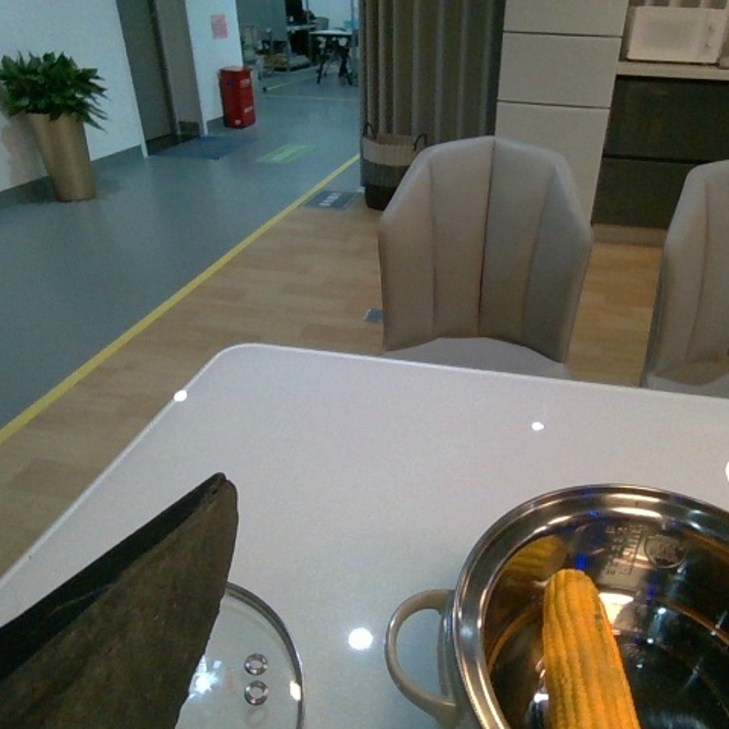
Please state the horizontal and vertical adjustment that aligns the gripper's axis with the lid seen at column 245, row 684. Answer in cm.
Left: 14.0 centimeters; down: 34.0 centimeters

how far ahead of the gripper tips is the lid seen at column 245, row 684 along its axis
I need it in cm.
18.6 centimeters

